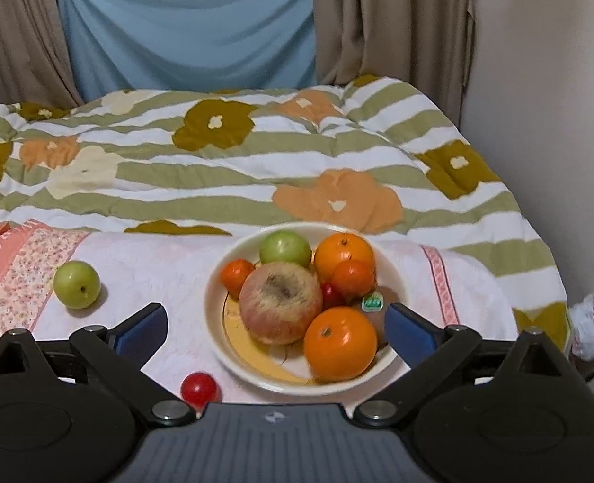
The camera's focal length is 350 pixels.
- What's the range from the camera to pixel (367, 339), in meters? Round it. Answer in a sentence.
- Along the camera's viewing axis, pixel (367, 339) is 0.26 m out.
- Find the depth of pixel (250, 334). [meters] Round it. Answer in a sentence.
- Pixel (250, 334) is at a depth of 0.33 m.
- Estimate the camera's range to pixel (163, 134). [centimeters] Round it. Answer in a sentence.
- The z-distance from the camera to pixel (163, 134) is 100 cm.
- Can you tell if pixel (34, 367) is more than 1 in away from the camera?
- yep
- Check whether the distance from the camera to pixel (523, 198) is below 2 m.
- yep
